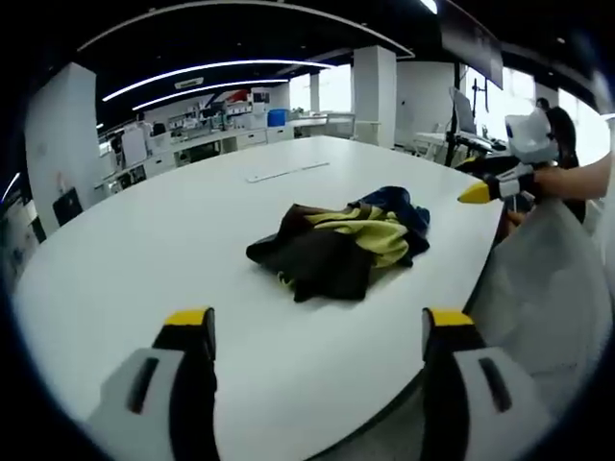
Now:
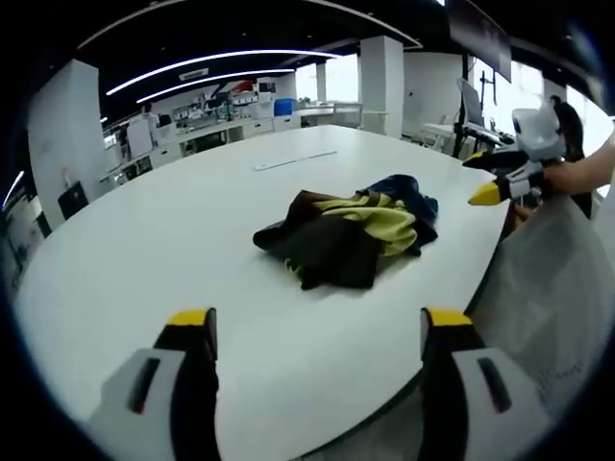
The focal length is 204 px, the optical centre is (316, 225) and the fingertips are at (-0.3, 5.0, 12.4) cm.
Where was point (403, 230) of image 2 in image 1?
[394, 243]
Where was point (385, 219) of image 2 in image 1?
[376, 232]
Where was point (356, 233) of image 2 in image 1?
[347, 246]
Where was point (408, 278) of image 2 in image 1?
[400, 288]
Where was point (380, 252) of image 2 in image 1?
[371, 263]
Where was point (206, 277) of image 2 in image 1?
[200, 287]
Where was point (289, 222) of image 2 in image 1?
[281, 236]
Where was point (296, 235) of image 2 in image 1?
[288, 249]
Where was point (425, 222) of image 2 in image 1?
[416, 233]
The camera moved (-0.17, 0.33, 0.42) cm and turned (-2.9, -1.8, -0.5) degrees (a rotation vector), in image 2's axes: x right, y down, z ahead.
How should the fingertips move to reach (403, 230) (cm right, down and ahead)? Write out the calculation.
In image 1: (394, 243)
Lens distortion: small
With the camera's turn undone = (394, 243) rotated by (2.9, 1.8, 0.5) degrees = (401, 234)
Parallax in y = 234 - 230 = 4 px, too small to triangulate
Depth by eye: about 24.3 cm
Right of the camera: about 11.0 cm
Down from the camera: about 0.7 cm
Offset = (right, down, depth) - fingertips = (11.0, 0.7, 24.3) - (-0.3, 5.0, 12.4) = (11.3, -4.3, 11.9) cm
Would the fingertips close on that exact spot? no
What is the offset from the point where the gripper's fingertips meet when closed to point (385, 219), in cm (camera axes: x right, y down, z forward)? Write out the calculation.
In image 1: (376, 232)
Lens distortion: small
With the camera's turn undone = (376, 232) rotated by (2.9, 1.8, 0.5) degrees = (383, 222)
Parallax in y = 222 - 219 = 3 px, too small to triangulate
Depth by eye: about 24.4 cm
Right of the camera: about 8.7 cm
Down from the camera: about -0.8 cm
Offset = (right, down, depth) - fingertips = (8.7, -0.8, 24.4) - (-0.3, 5.0, 12.4) = (9.0, -5.8, 12.0) cm
Would the fingertips close on that exact spot? no
